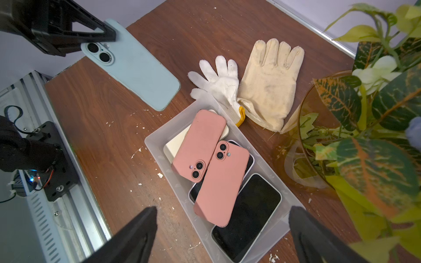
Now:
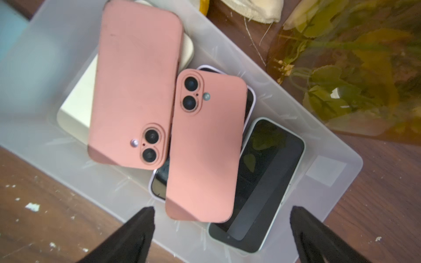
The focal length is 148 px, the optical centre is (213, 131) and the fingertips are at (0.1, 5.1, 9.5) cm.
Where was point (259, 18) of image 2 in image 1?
[269, 128]
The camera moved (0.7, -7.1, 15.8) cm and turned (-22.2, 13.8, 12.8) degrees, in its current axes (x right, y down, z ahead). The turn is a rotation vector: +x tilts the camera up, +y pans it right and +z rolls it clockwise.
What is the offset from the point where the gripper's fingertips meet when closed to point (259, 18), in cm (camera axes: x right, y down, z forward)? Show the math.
Match in image 1: (269, 128)
Lens distortion: small, but non-square pixels can throw off triangulation
Depth ≈ 18.1 cm
Right of the camera ≈ 5.6 cm
Down from the camera ≈ -13.0 cm
From the fingertips = (right, down, depth) - fingertips = (5.6, -13.0, 18.1) - (0.1, 5.1, 9.5) = (5.5, -18.1, 8.6) cm
Would closing now pinch that exact spot? no
